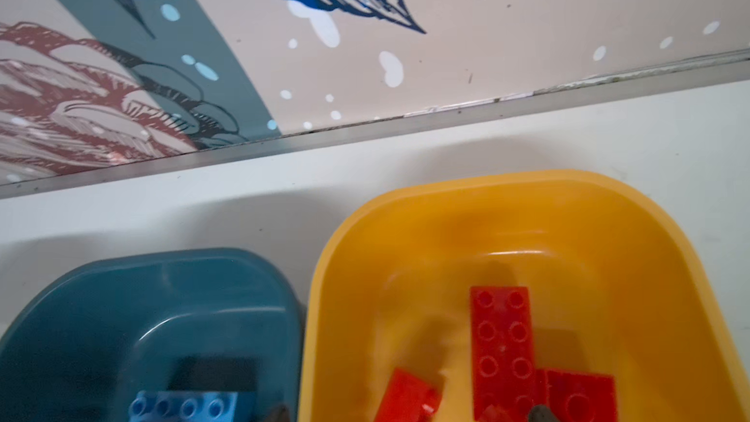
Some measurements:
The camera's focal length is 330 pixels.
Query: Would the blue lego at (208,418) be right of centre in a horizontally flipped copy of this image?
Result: yes
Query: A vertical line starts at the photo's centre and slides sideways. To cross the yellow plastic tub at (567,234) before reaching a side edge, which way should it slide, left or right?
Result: right
